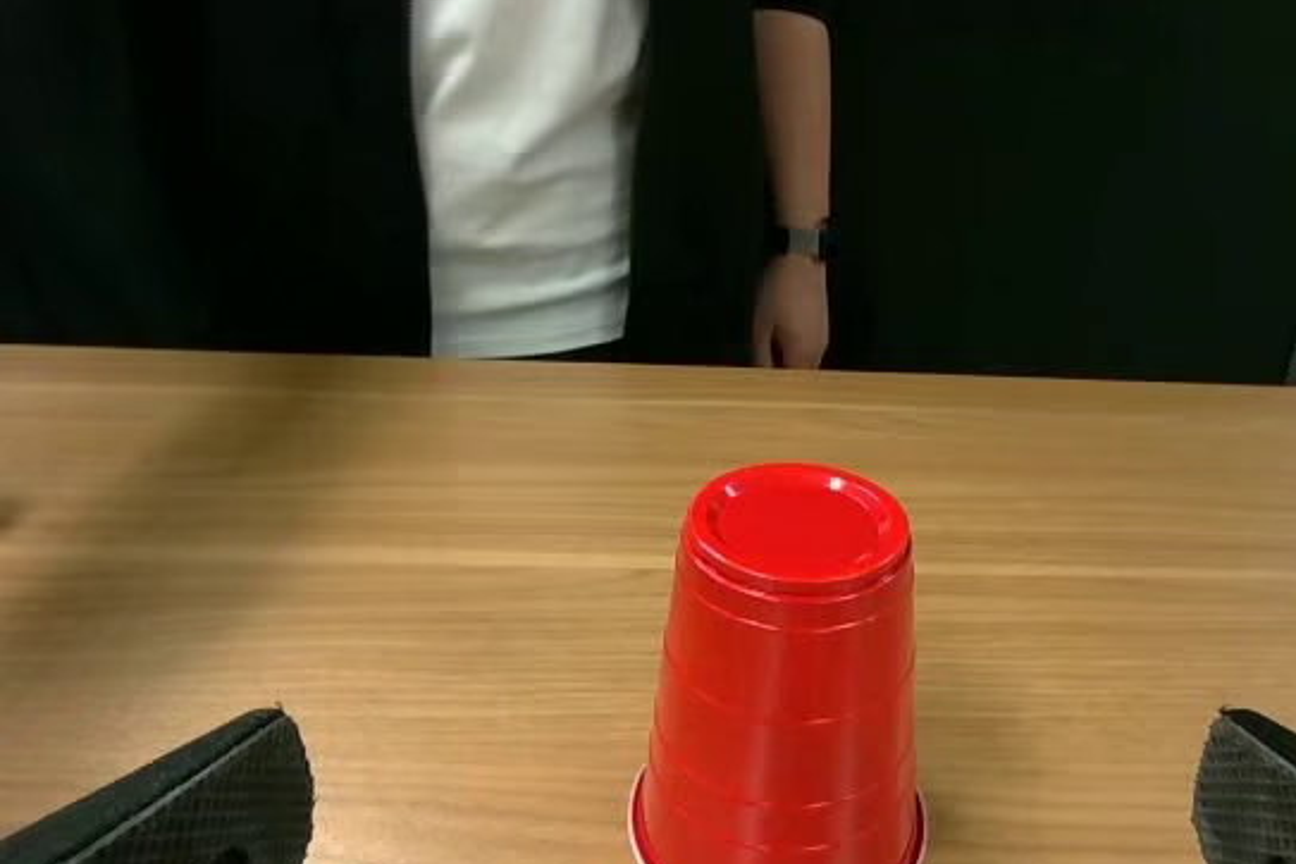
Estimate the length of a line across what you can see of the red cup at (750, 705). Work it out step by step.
Physical size ≈ 7.3 cm
Endpoints: (657, 705), (912, 705)
Apparent size = 912 − 657 = 255 px
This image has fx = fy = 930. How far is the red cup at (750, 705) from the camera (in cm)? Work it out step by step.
Distance from the camera = focal length × physical size ÷ apparent size = 930 × 7.3 ÷ 255 = 26.6 cm
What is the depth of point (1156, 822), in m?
0.309
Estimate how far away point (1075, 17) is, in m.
0.767
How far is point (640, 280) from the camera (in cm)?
69.1
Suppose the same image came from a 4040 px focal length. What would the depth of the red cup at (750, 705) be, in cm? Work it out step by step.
Distance from the camera = focal length × physical size ÷ apparent size = 4040 × 7.3 ÷ 255 = 115.7 cm
